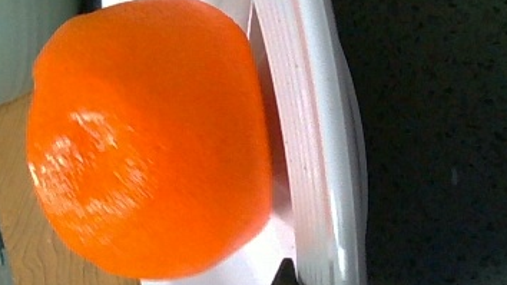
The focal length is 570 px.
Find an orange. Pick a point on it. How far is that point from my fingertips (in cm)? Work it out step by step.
Where the fingertips would meet: at (295, 275), depth ≈ 10.0 cm
Orange: at (151, 168), depth ≈ 11.6 cm
Ahead = object depth - fingertip depth = 11.6 - 10.0 = 1.6 cm
Right of the fingertips ≈ -2.8 cm
Down from the fingertips ≈ -1.8 cm
Straight-line distance = sqrt(ahead^2 + right^2 + down^2) = sqrt(1.6^2 + (-2.8)^2 + (-1.8)^2) = 3.7 cm
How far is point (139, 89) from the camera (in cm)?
11.8
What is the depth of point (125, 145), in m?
0.12
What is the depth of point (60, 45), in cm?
12.9
